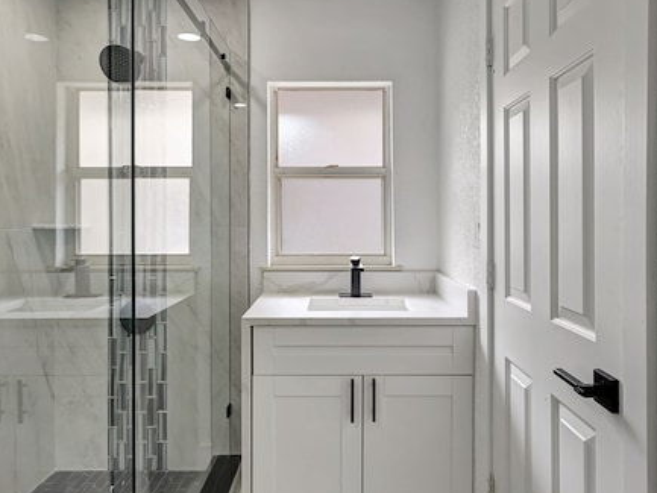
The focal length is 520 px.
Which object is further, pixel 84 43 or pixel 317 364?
pixel 317 364

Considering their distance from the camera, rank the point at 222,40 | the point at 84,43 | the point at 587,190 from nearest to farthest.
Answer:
the point at 587,190 → the point at 84,43 → the point at 222,40

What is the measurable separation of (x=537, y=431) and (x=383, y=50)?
1.97m

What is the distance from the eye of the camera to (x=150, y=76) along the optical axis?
1.54 meters

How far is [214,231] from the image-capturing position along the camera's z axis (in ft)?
7.50

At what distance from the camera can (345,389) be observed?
1946 mm

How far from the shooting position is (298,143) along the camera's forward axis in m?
2.76

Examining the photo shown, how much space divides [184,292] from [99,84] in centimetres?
81

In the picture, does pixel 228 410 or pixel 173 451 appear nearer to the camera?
pixel 173 451

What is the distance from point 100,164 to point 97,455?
76cm

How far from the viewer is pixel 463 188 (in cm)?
211

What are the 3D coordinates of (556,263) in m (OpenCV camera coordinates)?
(0.54, 0.04, 1.22)

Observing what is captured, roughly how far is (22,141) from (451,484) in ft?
5.87

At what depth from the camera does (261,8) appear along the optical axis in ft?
8.55

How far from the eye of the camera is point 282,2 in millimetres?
2610

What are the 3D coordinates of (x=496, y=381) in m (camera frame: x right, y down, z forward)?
(0.54, 0.43, 1.68)

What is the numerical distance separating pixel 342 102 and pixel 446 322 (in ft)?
4.55

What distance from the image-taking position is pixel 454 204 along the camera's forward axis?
7.51 feet

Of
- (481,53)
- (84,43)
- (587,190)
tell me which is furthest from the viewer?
(481,53)

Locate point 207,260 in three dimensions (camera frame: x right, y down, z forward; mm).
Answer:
(-495, 54, 2148)

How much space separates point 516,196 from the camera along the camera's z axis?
4.86 ft

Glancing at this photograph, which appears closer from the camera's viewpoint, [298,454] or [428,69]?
[298,454]

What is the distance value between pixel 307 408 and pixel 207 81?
4.41 ft
